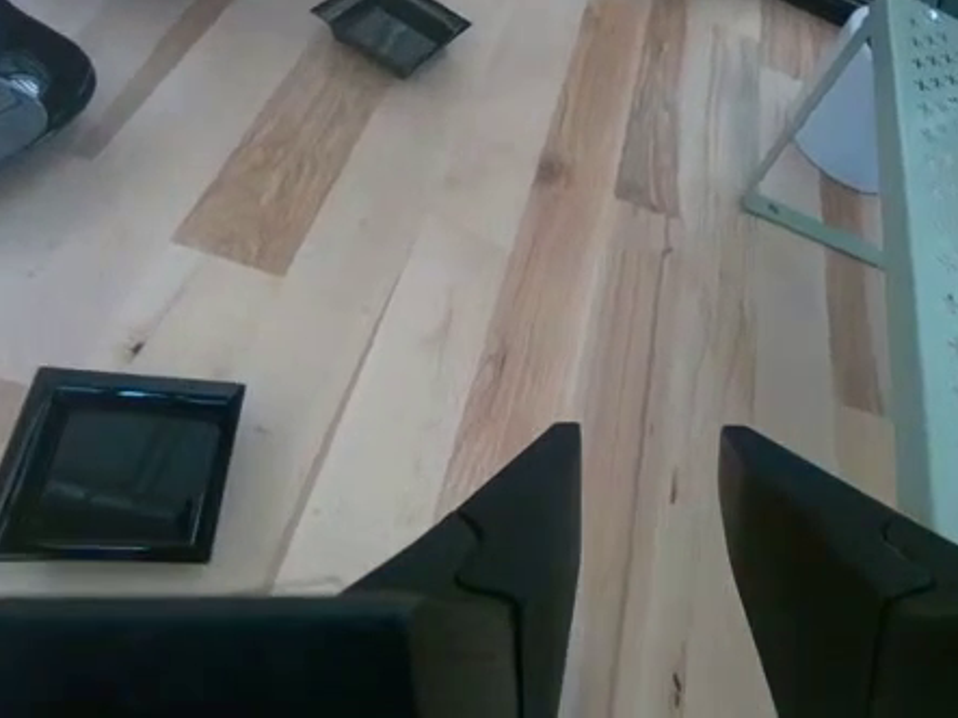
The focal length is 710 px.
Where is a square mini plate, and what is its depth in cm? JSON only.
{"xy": [104, 494], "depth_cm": 22.0}
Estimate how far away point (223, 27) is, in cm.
35.5
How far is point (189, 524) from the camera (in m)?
0.221
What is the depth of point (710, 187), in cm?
41.5
